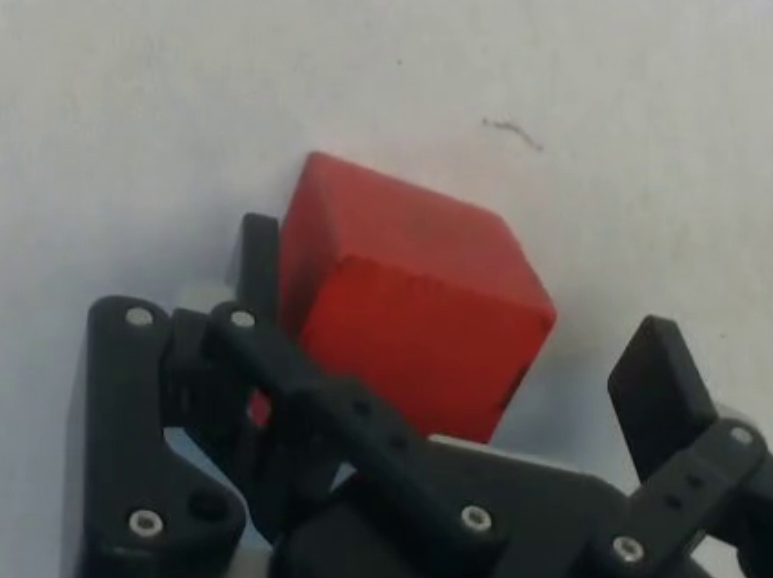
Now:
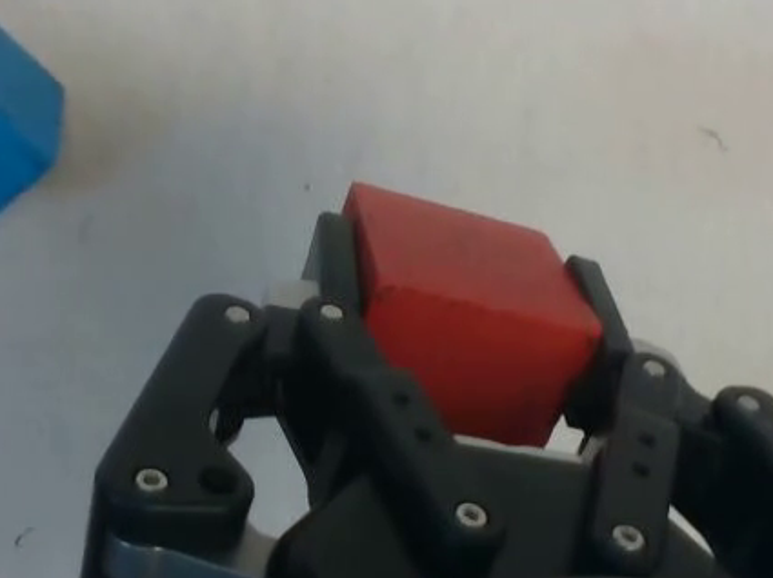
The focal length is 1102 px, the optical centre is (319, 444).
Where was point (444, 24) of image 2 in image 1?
[1, 47]
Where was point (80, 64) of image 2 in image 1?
out of view
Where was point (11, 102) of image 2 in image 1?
out of view
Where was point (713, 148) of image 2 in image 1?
[515, 146]
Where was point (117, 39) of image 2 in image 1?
out of view
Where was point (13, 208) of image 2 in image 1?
out of view
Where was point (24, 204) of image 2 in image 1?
out of view
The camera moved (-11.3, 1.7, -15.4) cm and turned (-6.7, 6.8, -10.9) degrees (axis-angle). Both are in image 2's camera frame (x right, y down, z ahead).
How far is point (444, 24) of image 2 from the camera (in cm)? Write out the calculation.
Match in image 1: (1, 47)
Lens distortion: small
Corrected for the turn = (1, 47) rotated by (6.7, -6.8, 10.9) degrees = (-65, -197)
Parallax in x = -65 - 444 = -509 px
Pixels from centre = -65 - 319 = -384 px
Depth = (focal length * move right - pixels from centre * move ahead) / parallax = (1102 * (-11.3) - (-384) * (-15.4)) / (-509) = (-12452.6 - 5913.6) / (-509) = -18366.2 / (-509) = 36.1 cm
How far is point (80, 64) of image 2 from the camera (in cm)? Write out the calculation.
Match in image 1: out of view, so can't triangulate
Depth by eye ~ 36.1 cm
